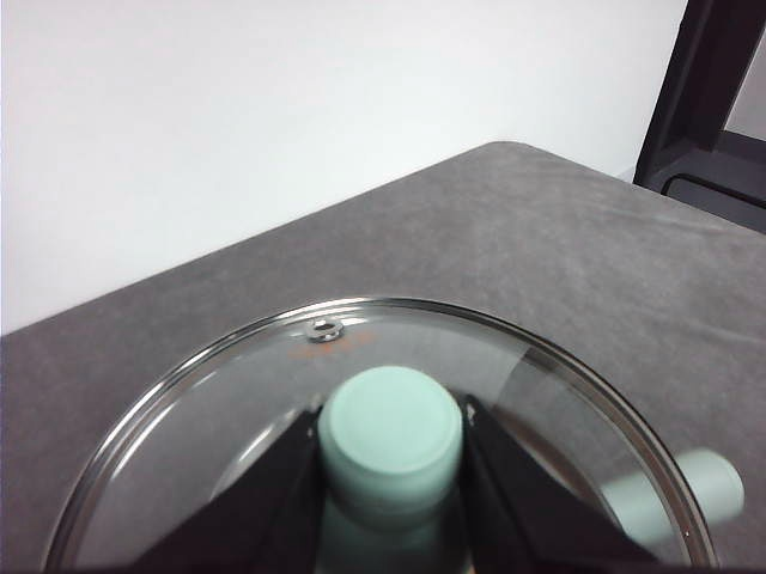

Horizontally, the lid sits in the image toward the left.
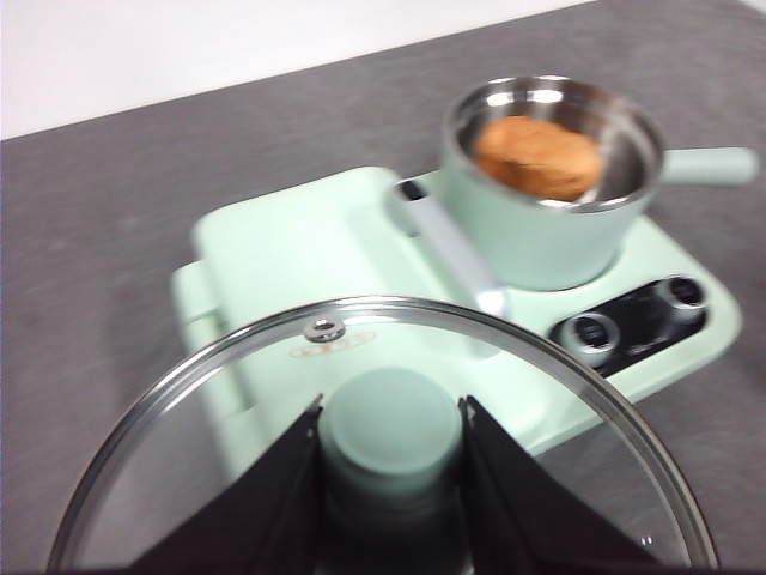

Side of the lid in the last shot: left.
